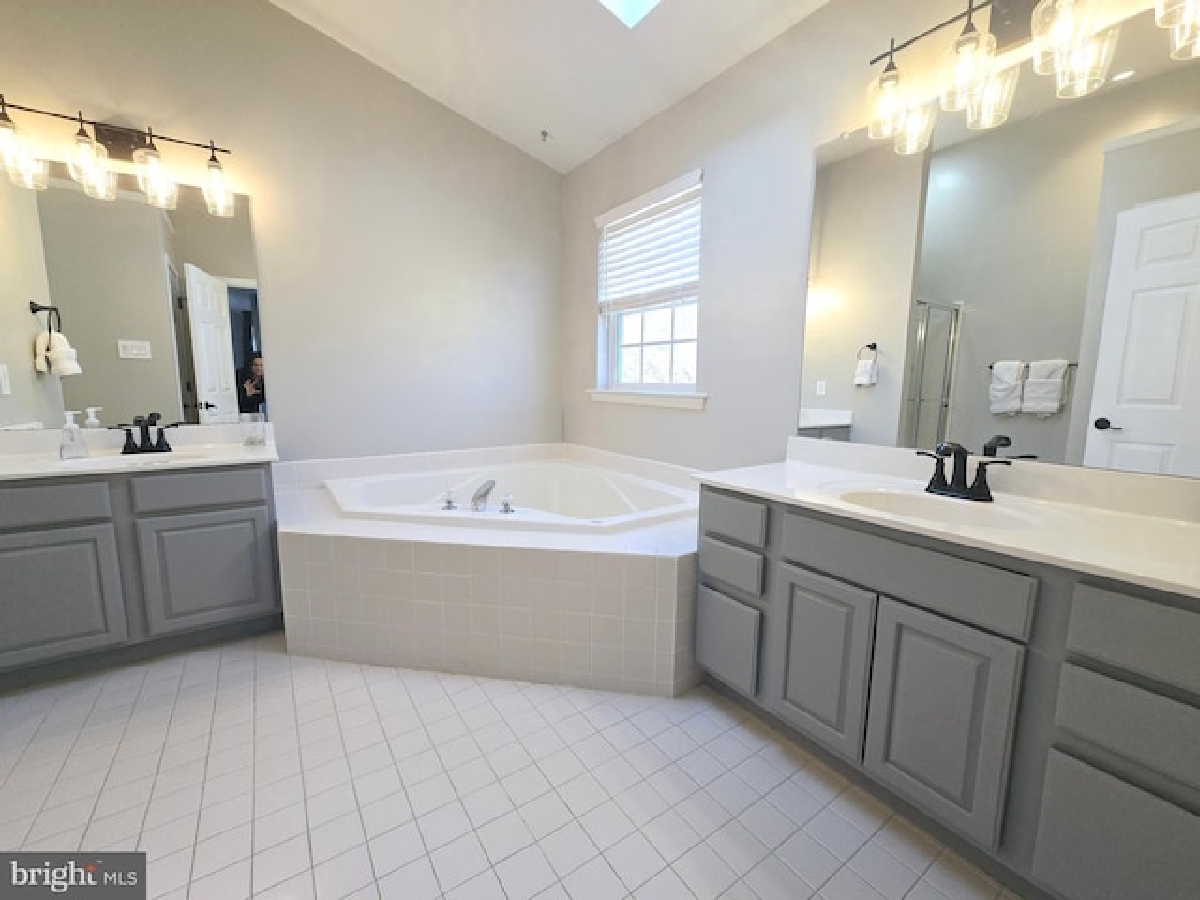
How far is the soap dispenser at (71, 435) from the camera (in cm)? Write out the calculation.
Edge pixels: (70, 410), (74, 459)
True size ~ 19.3 cm
Apparent size = sqrt((74 - 70)**2 + (459 - 410)**2) = 49 px
Focal length ~ 510 px
Distance = focal length * true size / apparent size = 510 * 19.3 / 49 = 200.9 cm
